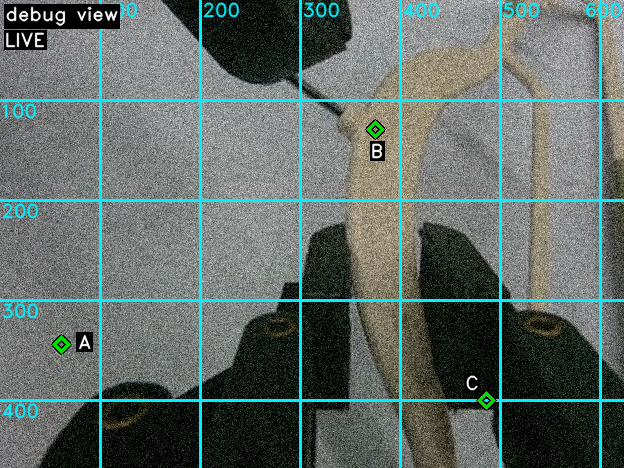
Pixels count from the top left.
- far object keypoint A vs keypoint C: keypoint A
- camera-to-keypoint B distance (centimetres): 8.9
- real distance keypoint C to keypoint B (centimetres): 5.7
